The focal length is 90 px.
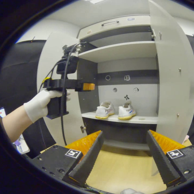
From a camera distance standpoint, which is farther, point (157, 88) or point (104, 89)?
point (104, 89)

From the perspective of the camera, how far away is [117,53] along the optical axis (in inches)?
19.58

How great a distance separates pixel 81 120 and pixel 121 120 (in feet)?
0.911

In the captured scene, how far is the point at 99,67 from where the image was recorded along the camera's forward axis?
73.4 cm

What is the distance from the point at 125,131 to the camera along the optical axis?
1.894 feet

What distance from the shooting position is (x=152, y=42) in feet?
0.909

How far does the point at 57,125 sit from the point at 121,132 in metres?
0.452

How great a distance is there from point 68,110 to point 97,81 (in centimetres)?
39.6

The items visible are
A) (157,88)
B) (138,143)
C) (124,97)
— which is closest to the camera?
(138,143)

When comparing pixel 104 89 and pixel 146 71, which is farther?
pixel 104 89

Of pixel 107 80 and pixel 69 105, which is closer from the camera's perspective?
pixel 69 105

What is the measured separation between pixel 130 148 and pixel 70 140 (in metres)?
0.361

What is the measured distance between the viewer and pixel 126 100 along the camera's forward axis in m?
0.649

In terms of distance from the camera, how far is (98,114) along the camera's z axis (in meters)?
0.448

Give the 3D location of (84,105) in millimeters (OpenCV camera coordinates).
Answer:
(-91, 68, 609)

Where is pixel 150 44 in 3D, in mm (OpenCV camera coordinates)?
(242, -313, 300)

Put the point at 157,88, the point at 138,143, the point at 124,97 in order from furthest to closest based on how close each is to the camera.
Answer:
the point at 124,97 → the point at 157,88 → the point at 138,143

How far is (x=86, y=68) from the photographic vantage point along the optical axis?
617 millimetres

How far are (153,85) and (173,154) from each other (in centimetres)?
60.2

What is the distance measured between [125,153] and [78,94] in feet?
1.844

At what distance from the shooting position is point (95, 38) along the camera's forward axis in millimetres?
514

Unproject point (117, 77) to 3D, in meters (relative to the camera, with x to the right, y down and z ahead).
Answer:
(0.158, -0.173, 0.660)

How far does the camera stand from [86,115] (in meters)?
0.556
